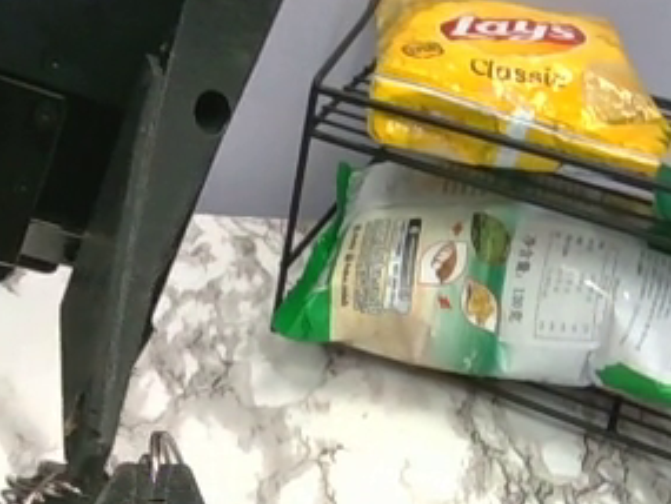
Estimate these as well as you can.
Q1. Check whether the point at (36, 293) lies at a greater depth than the point at (573, 151). Reply YES or NO.
A1. YES

Q2. Check whether the point at (417, 175) lies at a greater depth than the point at (92, 420). Reply YES or NO.
A2. YES

Q3. Check whether the point at (601, 231) lies at a greater depth than the point at (222, 293). Reply YES or NO.
A3. NO

Q4. Checking: how far is the point at (206, 304) from my camera right now?
A4. Around 62 centimeters

Q5. How far apart are the point at (206, 304) and the point at (92, 420) in real space, point to point?
A5. Around 46 centimeters

